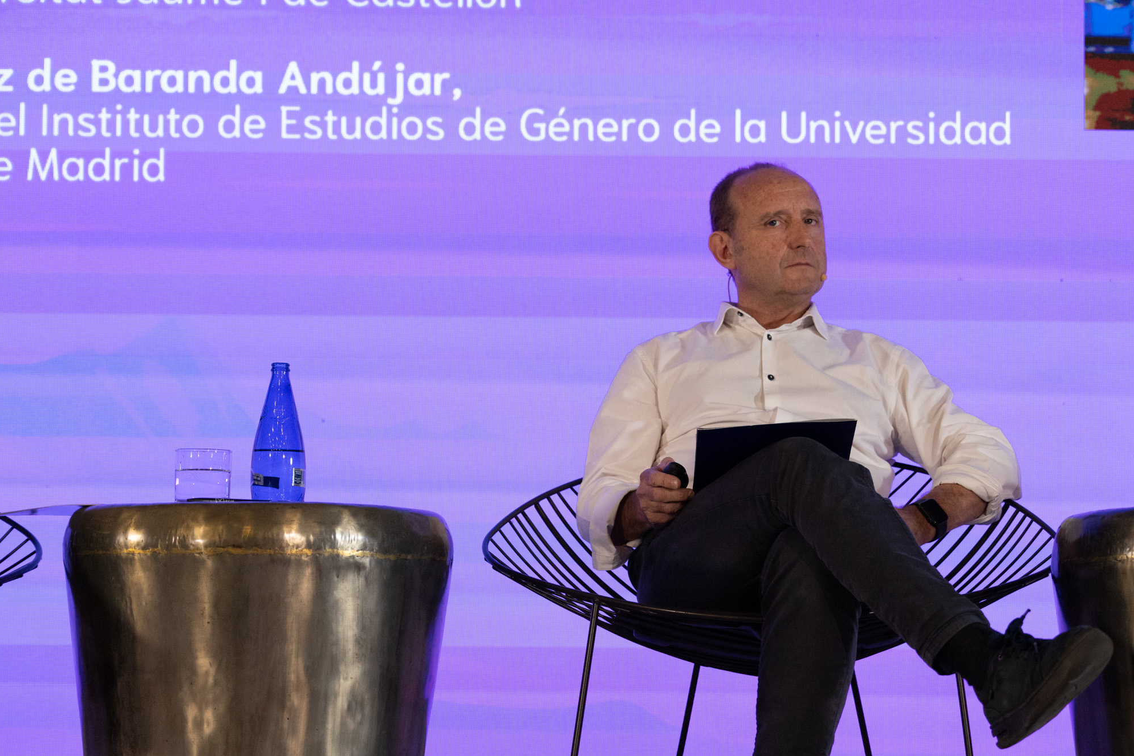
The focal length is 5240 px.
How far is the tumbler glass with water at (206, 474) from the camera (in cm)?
810.5
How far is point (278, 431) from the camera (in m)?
8.288
